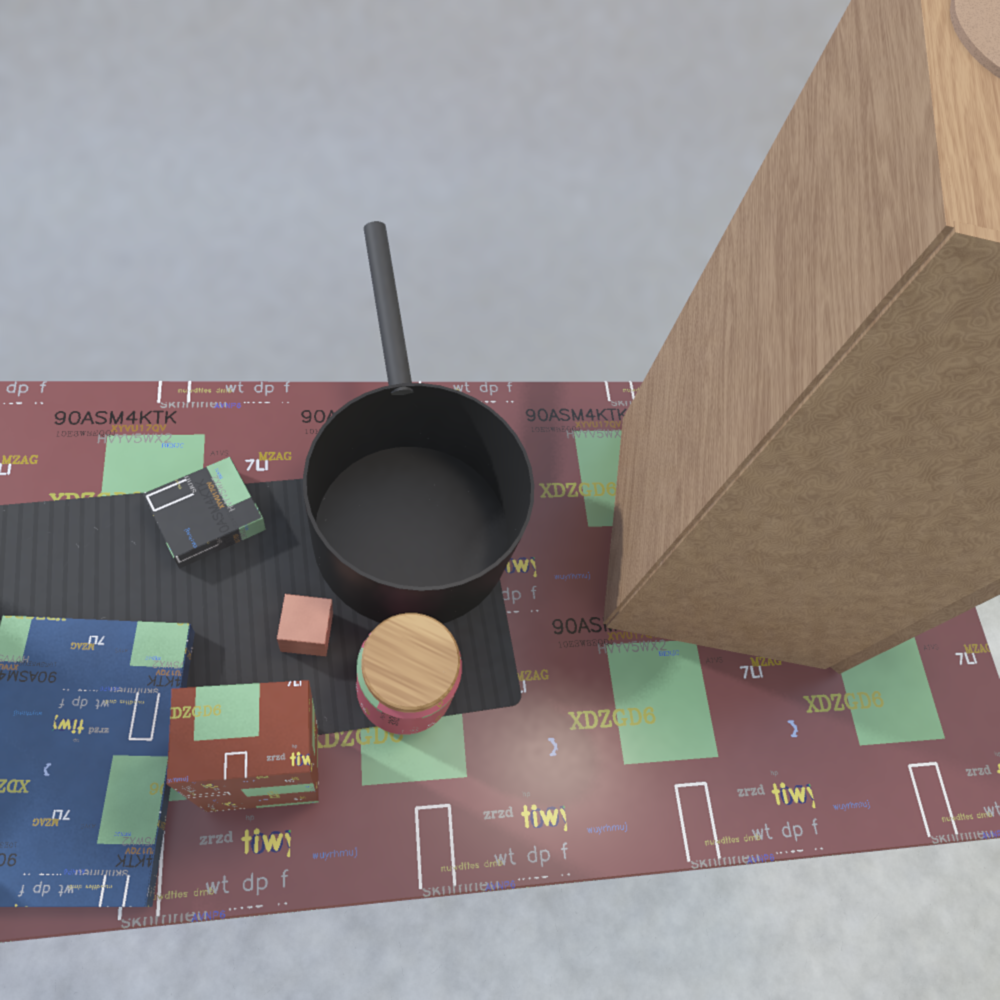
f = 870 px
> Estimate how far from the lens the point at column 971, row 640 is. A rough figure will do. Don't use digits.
Ninety centimetres.
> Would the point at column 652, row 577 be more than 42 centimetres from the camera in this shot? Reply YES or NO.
YES.
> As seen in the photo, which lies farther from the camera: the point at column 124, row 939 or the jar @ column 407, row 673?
The point at column 124, row 939.
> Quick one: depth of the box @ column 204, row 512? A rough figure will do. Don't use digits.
Eighty-one centimetres.
